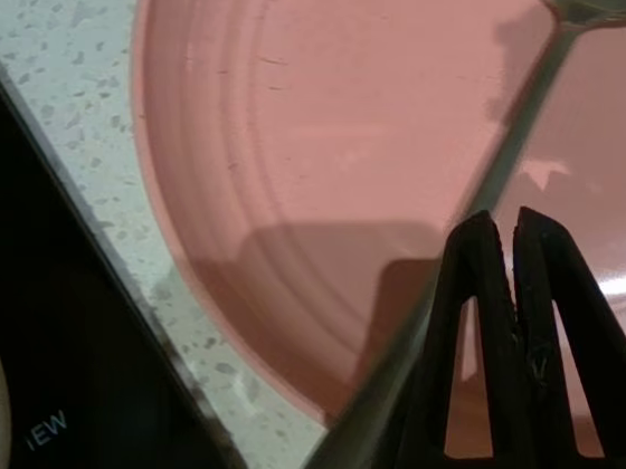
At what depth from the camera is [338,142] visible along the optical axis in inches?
6.86

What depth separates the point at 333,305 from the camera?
172 mm

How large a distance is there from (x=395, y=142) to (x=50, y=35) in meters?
0.104

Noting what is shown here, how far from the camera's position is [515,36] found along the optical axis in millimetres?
171

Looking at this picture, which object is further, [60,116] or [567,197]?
[60,116]

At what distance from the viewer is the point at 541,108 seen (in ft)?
0.550

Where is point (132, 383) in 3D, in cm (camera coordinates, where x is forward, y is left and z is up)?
(18.9, 4.4, -3.7)

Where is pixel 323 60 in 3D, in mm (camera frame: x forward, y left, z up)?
(176, -3, 41)

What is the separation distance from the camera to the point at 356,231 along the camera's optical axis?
0.567 feet

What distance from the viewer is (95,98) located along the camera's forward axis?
0.690ft

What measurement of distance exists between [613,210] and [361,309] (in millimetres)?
63

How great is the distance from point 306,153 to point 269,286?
3.2 cm

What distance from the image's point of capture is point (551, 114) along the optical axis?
0.167 metres

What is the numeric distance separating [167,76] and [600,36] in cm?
10.2

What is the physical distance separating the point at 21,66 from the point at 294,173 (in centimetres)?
9.1

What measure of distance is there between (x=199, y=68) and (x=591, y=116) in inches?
3.62

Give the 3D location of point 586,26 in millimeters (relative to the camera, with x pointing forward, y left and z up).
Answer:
(167, -65, 50)

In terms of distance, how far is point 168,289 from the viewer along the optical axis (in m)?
0.197

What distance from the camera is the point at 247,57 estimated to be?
178 millimetres
